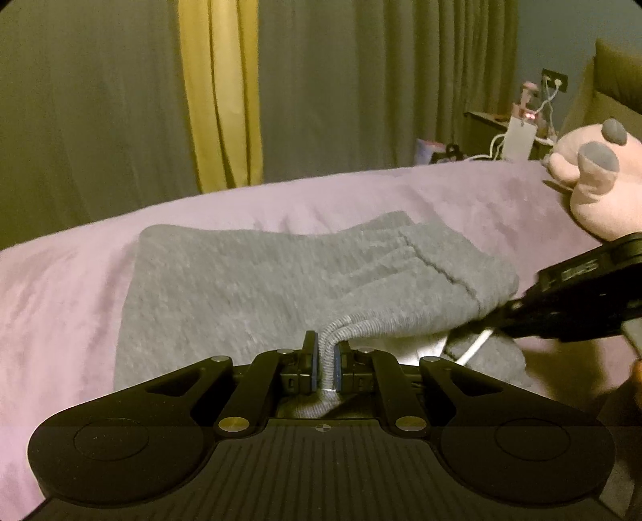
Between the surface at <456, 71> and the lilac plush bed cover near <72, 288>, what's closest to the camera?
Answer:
The lilac plush bed cover near <72, 288>.
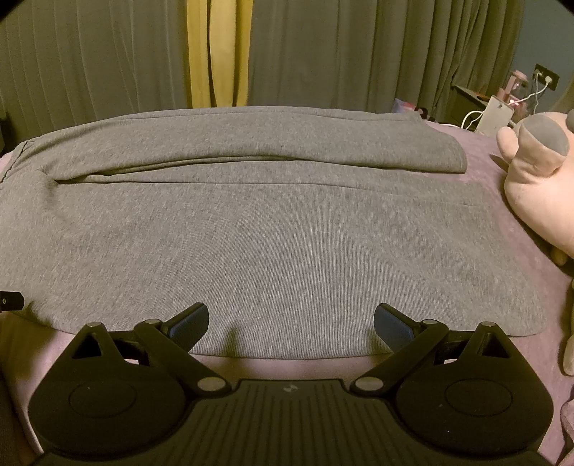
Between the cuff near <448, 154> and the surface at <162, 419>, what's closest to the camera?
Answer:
The surface at <162, 419>.
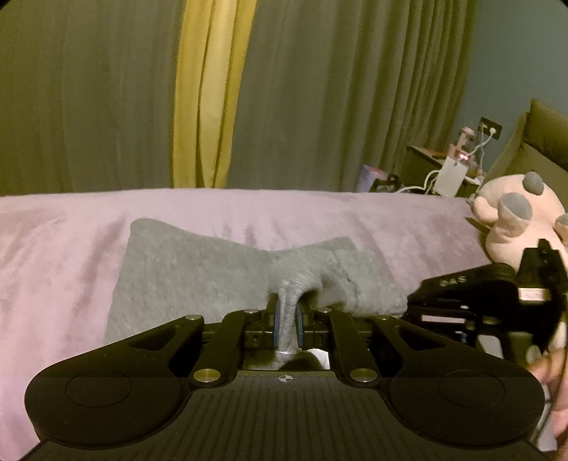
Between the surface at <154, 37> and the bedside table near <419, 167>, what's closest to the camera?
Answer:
The surface at <154, 37>.
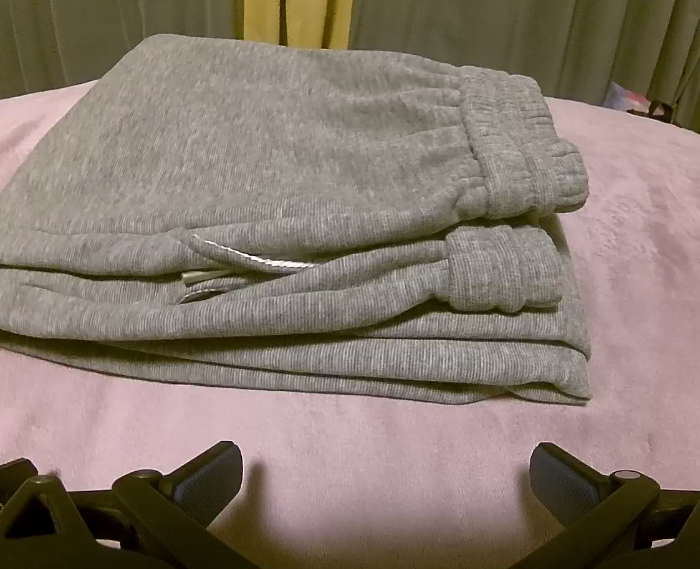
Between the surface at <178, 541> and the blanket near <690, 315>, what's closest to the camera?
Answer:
The surface at <178, 541>.
